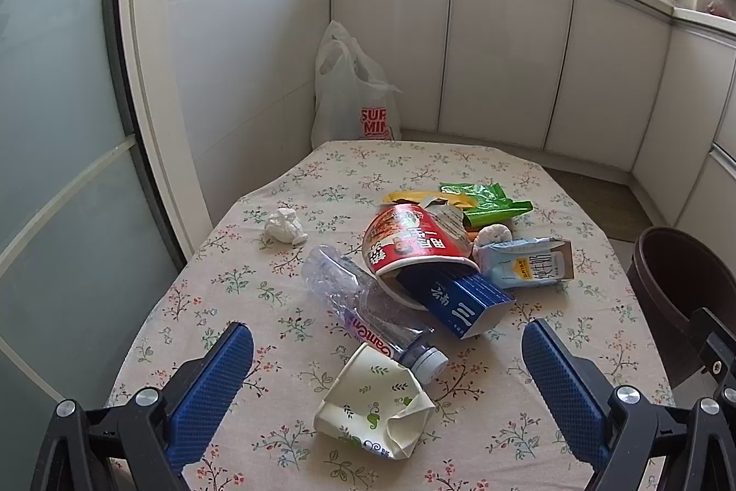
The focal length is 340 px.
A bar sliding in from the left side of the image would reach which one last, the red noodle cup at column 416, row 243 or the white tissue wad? the red noodle cup
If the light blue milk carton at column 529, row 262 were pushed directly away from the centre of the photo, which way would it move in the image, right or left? right
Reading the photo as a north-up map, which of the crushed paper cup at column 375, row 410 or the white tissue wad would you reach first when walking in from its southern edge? the crushed paper cup
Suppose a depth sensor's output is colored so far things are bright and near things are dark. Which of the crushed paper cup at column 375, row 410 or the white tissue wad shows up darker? the crushed paper cup
